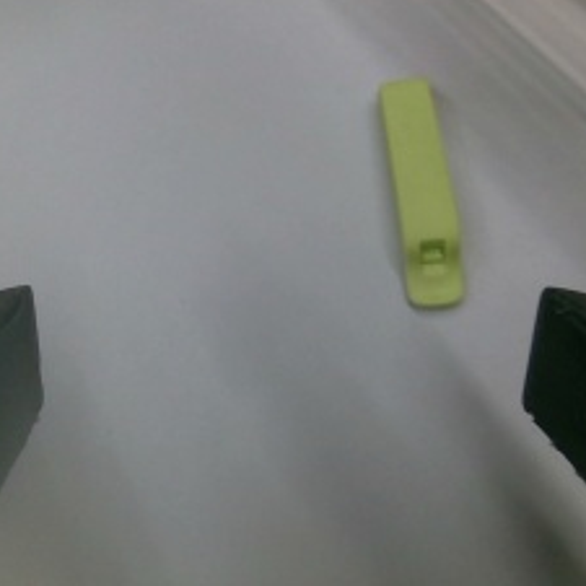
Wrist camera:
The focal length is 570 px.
(1) Which half of the frame is the better place to drop a tool that must not touch the lime-green clip, left or right?
Solution: left
(2) If this photo were cropped to just its left half, would most of the lime-green clip survive the crop?
Solution: no
